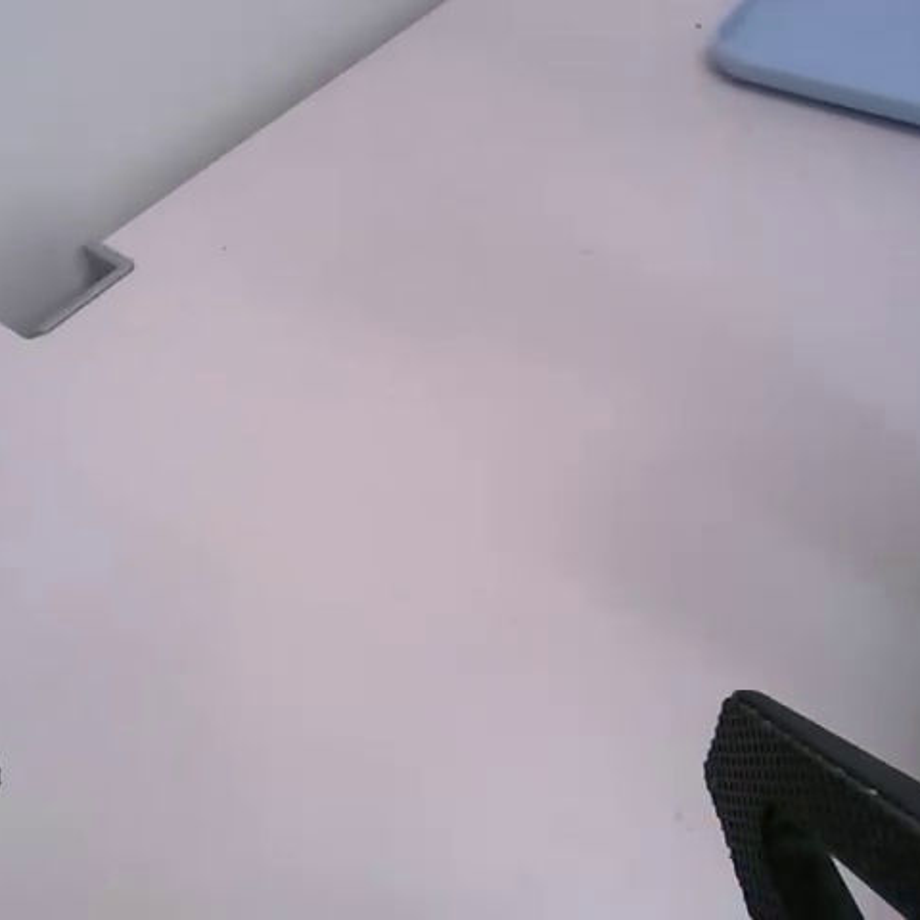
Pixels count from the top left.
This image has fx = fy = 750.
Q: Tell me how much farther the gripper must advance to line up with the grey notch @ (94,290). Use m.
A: 0.295
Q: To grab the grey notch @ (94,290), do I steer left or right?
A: left
